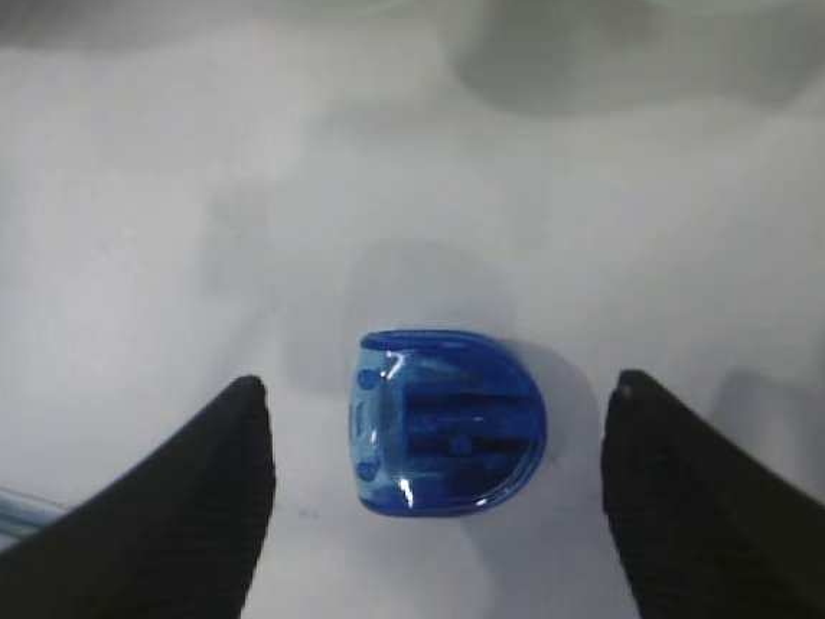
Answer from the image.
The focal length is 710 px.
Q1. What 3D move, in the hand's own frame, puts the fingertips on the glossy blue plastic pencil sharpener in centimetres?
A1. 0.3 right / 1.9 down / 1.9 forward

